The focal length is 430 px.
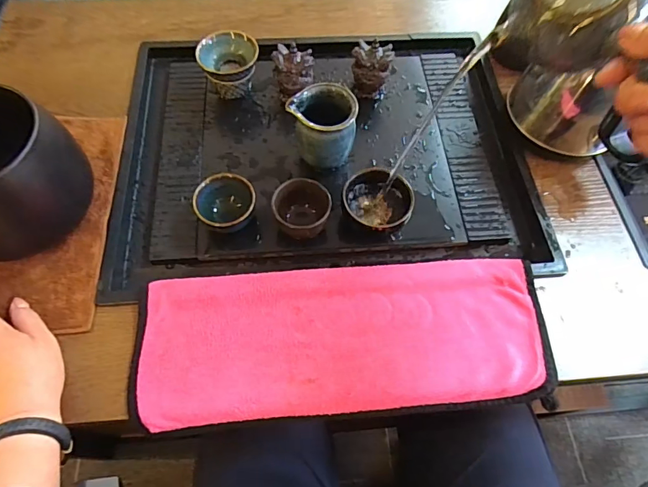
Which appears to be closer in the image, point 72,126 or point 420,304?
point 420,304

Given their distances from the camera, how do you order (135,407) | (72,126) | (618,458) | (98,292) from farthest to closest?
(618,458)
(72,126)
(98,292)
(135,407)

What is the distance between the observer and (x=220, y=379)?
388 millimetres

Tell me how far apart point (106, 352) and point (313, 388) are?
19.5 cm

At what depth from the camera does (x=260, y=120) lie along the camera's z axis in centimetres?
55.2

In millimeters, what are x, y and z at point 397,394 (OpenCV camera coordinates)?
(67, 136, 387)

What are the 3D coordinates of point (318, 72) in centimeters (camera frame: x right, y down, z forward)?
(-0.7, -23.4, 58.8)

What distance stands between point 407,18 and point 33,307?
617mm

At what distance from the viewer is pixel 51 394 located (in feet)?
1.177

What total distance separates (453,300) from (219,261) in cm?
25.0

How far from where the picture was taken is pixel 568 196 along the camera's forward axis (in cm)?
50.1

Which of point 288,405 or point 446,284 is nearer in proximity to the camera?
point 288,405

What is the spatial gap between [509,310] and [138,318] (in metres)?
0.364

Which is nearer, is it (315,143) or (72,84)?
(315,143)

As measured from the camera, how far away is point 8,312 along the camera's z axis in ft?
1.337

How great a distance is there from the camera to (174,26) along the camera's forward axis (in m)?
0.630

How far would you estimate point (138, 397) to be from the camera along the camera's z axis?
1.228 ft

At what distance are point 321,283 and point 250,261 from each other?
0.090 metres

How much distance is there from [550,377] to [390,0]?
0.586 meters

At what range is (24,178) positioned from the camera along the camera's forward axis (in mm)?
369

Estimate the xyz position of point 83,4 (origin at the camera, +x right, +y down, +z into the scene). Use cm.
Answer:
(-36.3, -35.9, 64.6)

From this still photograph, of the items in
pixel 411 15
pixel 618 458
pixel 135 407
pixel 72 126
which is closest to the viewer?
pixel 135 407

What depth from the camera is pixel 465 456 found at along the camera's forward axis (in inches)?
18.50
